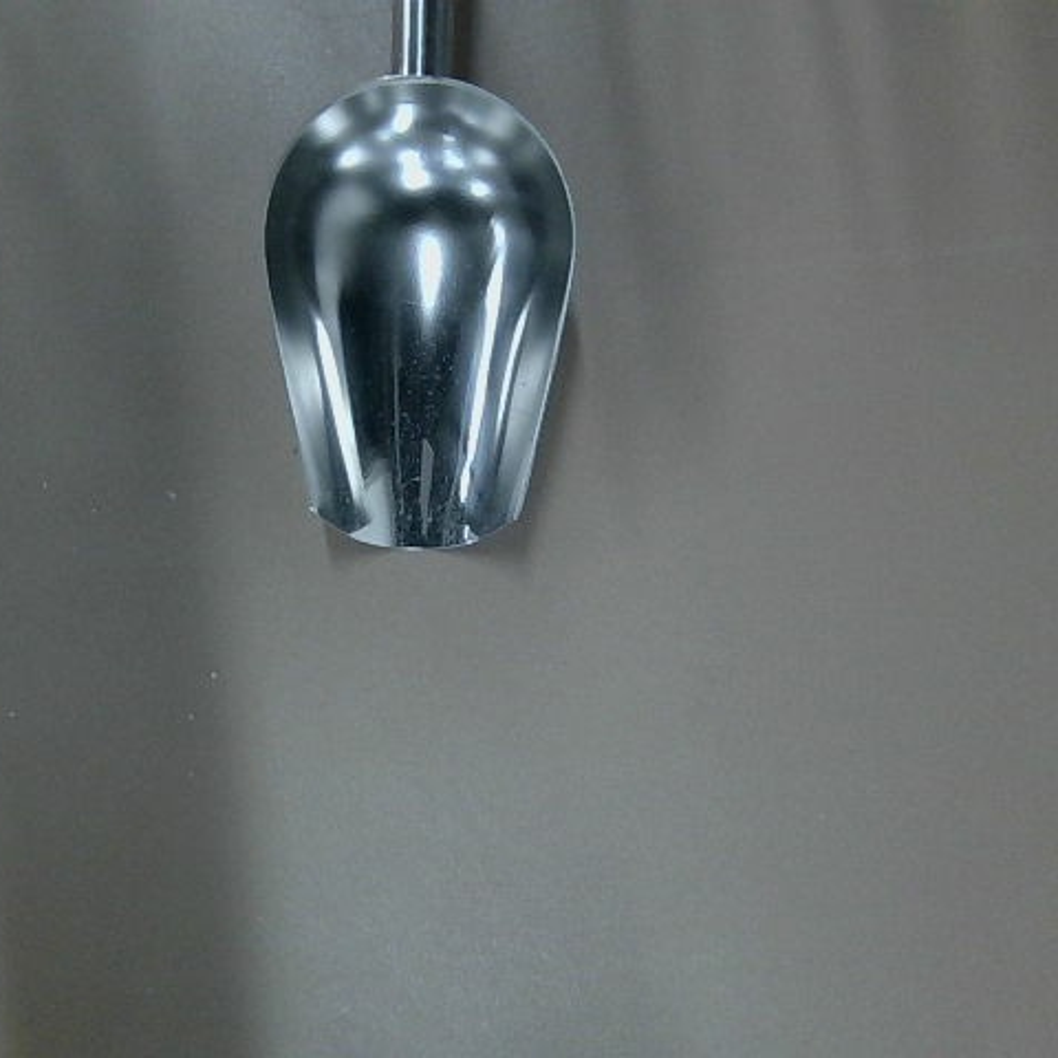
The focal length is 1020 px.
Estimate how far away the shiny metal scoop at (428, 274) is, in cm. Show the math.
Physical span ≈ 9.4 cm
Endpoints: (267, 274), (571, 274)
Apparent span = 571 − 267 = 304 px
Distance from the camera = focal length × physical span ÷ apparent span = 1020 × 9.4 ÷ 304 = 31.5 cm
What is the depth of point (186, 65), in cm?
34.8
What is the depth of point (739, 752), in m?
0.358
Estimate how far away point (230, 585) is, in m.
0.352
